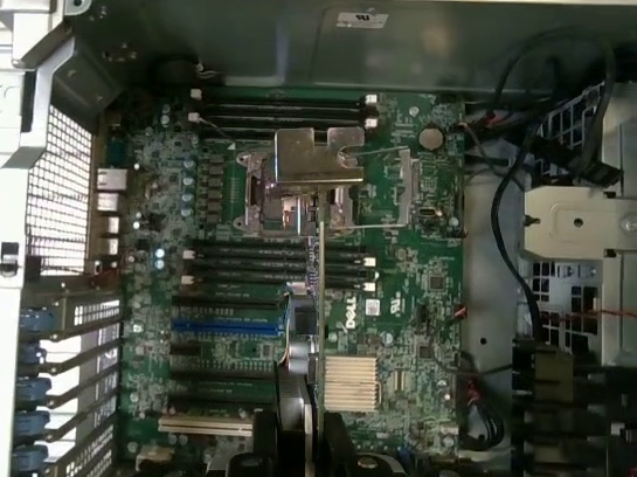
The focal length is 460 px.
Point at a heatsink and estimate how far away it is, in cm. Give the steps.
Pixel: (344, 382)
Endpoints: (352, 357), (352, 412)
Size in the image = 412 - 357 = 55 px
Actual size ≈ 4.5 cm
Distance from the camera = focal length * actual size / size in the image = 460 * 4.5 / 55 = 37.6 cm
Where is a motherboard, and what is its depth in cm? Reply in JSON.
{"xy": [415, 246], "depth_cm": 39.0}
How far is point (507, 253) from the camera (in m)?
0.382
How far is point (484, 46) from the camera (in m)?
0.312
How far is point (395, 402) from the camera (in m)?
0.383
